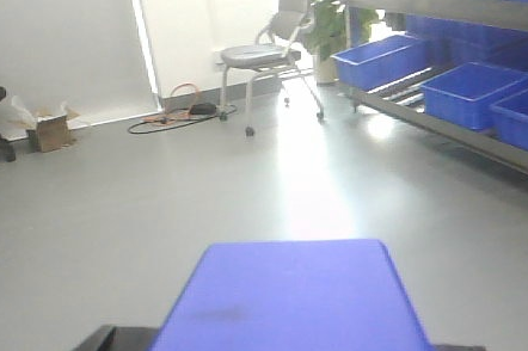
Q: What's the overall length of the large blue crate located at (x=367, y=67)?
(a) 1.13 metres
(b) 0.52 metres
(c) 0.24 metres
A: (b)
